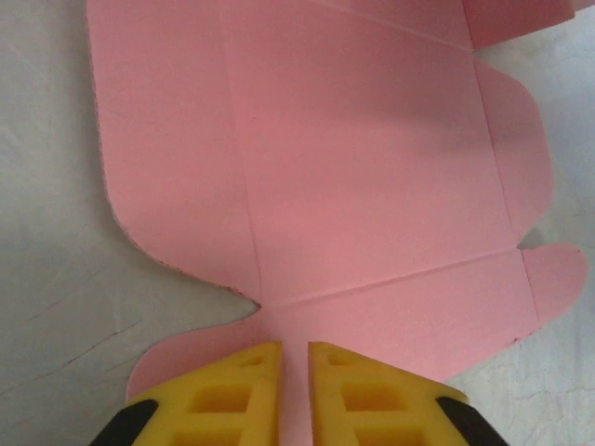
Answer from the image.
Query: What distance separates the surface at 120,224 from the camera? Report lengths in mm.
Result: 84 mm.
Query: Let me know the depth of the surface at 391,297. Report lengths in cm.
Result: 12.6 cm.
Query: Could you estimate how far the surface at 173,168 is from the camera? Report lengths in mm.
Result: 93 mm.
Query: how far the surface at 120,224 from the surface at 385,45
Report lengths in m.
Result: 0.123 m.
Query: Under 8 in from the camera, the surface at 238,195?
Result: Yes.
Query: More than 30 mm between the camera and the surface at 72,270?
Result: Yes.
